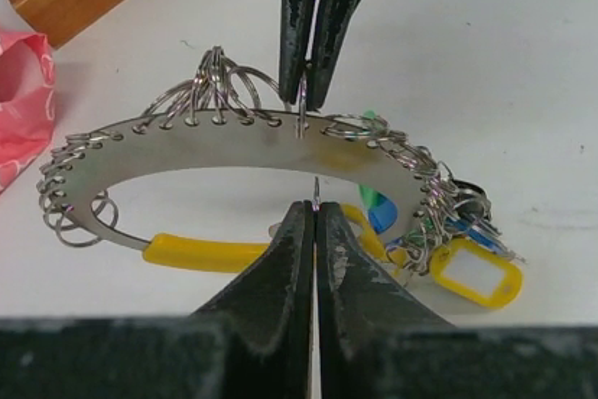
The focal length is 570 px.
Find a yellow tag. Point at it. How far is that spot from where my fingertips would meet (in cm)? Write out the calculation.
Where the fingertips would meet: pixel (316, 213), depth ≈ 14.9 cm
Yellow tag: pixel (468, 271), depth ≈ 22.7 cm
Forward = object depth - fingertip depth = 22.7 - 14.9 = 7.8 cm
Right of the fingertips ≈ 6.0 cm
Down from the fingertips ≈ 3.3 cm
Total distance = sqrt(forward^2 + right^2 + down^2) = sqrt(7.8^2 + 6.0^2 + 3.3^2) = 10.4 cm
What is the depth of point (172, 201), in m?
0.33
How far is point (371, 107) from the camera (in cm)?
32.5
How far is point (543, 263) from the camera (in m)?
0.25
